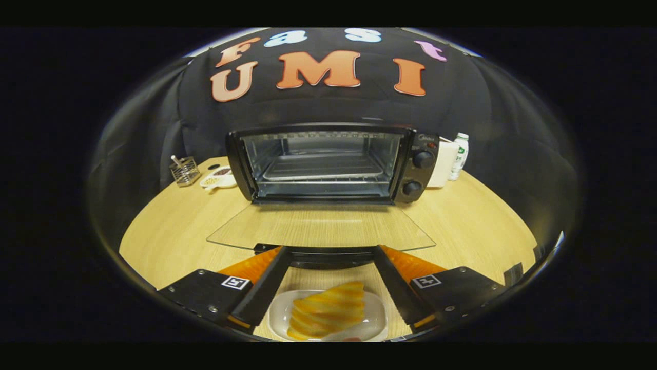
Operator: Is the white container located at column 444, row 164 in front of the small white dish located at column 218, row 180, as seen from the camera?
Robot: Yep.
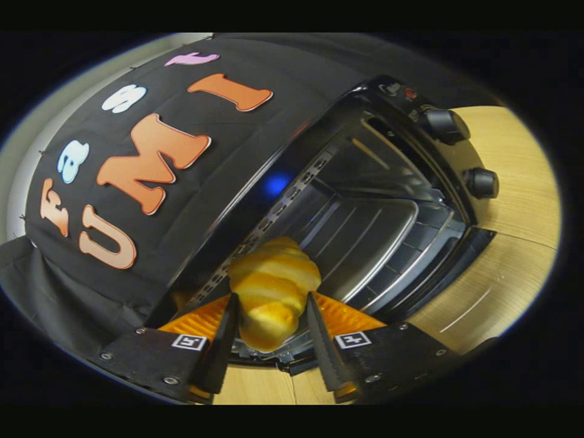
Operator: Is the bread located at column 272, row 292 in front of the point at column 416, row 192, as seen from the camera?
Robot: Yep.
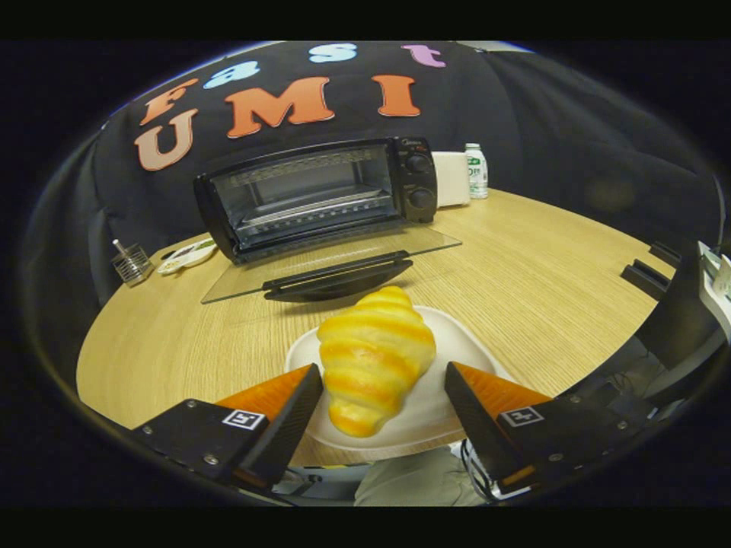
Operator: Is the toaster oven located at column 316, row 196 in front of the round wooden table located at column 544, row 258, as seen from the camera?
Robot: Nope.
